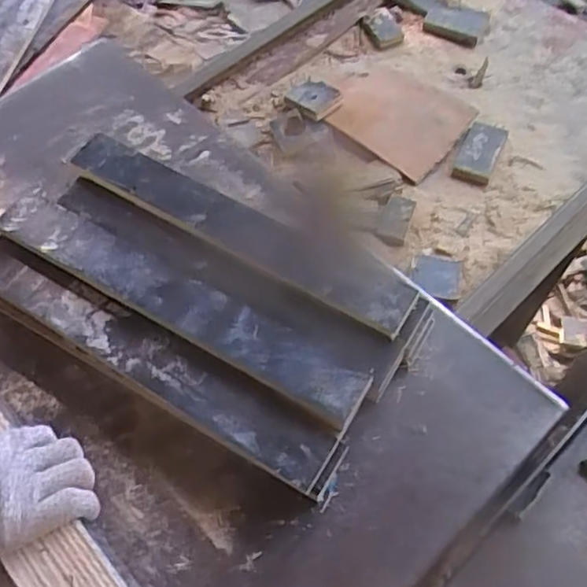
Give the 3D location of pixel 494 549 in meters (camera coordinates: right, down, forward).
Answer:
(0.158, 0.202, 0.486)

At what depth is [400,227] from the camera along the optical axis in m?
0.736

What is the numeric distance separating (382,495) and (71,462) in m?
0.254

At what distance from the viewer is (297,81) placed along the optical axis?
2.906ft

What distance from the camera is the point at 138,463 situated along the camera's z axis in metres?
0.538

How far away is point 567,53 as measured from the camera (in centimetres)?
86.2

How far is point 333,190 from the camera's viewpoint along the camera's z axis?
2.552 ft

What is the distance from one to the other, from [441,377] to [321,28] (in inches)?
22.87

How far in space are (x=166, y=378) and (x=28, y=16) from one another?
1.826 metres

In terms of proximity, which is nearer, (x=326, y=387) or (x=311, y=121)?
(x=326, y=387)

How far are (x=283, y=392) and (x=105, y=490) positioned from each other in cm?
18.2

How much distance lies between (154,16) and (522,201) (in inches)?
64.82

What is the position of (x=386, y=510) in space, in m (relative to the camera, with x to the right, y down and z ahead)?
(0.077, 0.179, 0.509)

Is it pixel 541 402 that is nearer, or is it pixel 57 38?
pixel 541 402

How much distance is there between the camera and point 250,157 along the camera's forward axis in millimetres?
703

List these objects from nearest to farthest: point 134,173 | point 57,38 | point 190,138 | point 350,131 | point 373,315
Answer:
point 373,315 < point 134,173 < point 190,138 < point 350,131 < point 57,38

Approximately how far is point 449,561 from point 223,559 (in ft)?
0.589

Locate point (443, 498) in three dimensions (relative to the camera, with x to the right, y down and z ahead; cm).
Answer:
(12.4, 16.9, 50.9)

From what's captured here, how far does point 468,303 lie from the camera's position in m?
0.646

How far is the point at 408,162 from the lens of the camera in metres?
0.775

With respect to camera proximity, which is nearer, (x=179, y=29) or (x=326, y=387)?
(x=326, y=387)

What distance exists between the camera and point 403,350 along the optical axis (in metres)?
0.537

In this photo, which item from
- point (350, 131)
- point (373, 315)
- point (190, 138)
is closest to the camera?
point (373, 315)
